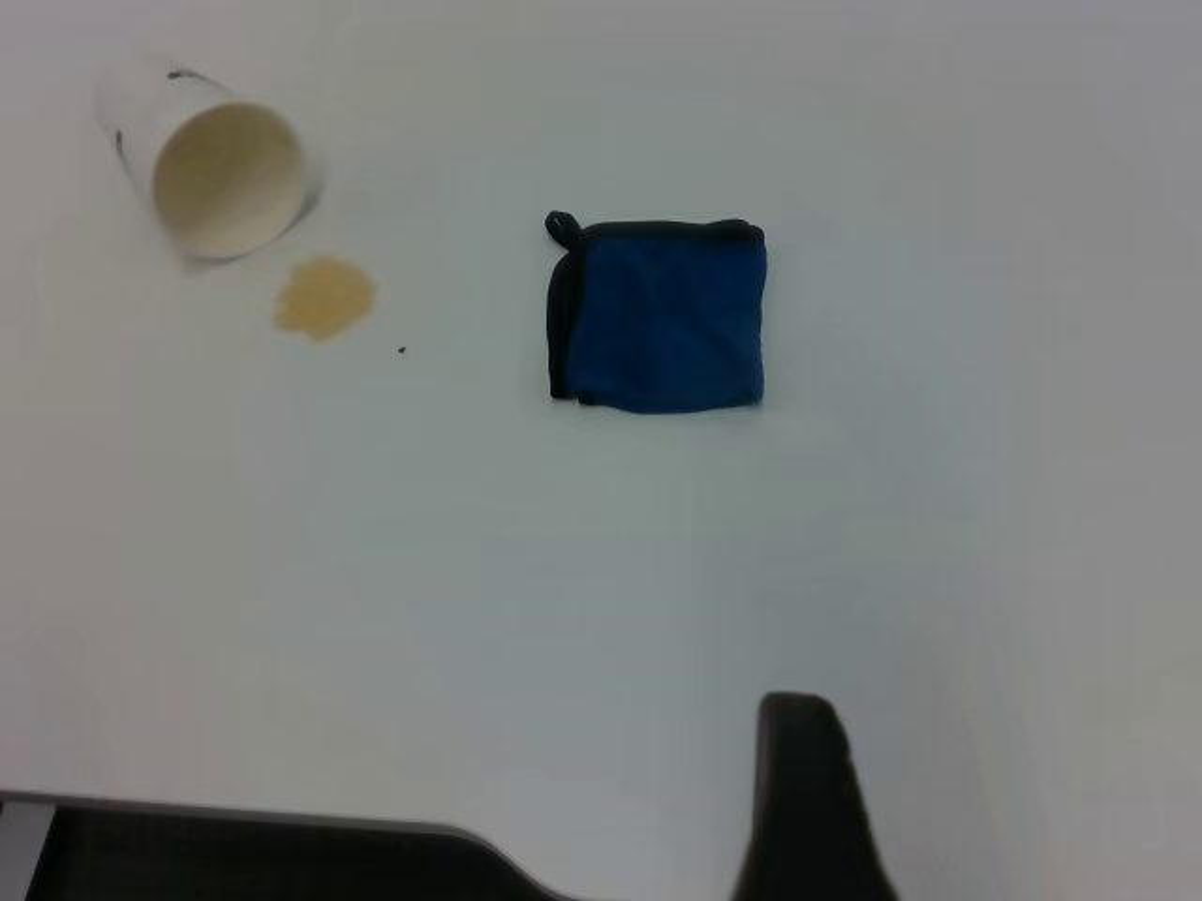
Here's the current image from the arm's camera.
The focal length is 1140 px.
How wide must the gripper open to fit around the stain at 323,297? Tell me briefly.

In reality, the stain at 323,297 is 4.9 centimetres wide.

Give the 3D distance separating the rag at 663,312 and the cup at 215,169. Answer in a sentence.

The rag at 663,312 and the cup at 215,169 sit about 25.3 centimetres from each other.

How far from the camera would you say the stain at 323,297 is? Answer in a sentence.

The distance between the camera and the stain at 323,297 comes out to 60.9 centimetres.

